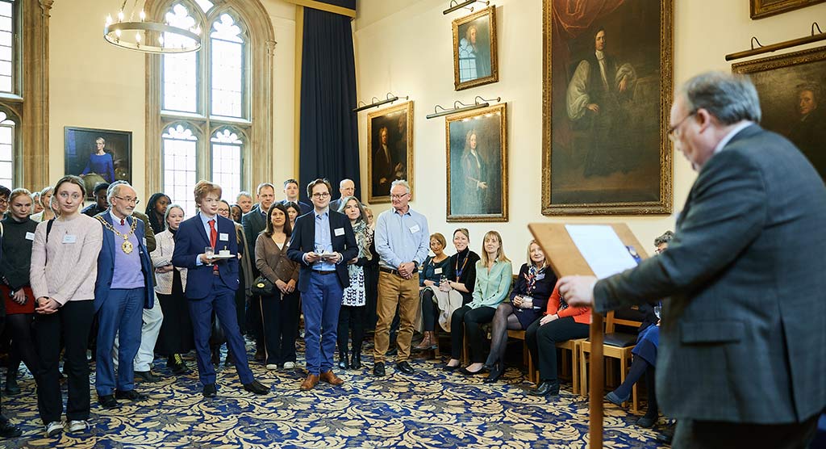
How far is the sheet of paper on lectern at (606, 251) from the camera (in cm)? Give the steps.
Edges: (565, 225), (637, 264)
Actual size ≈ 30.8 cm
Size in the image = √((637 − 565)² + (264 − 225)²) = 82 px
Focal length ≈ 630 px
Depth = focal length × actual size ÷ size in the image = 630 × 30.8 ÷ 82 = 236.6 cm
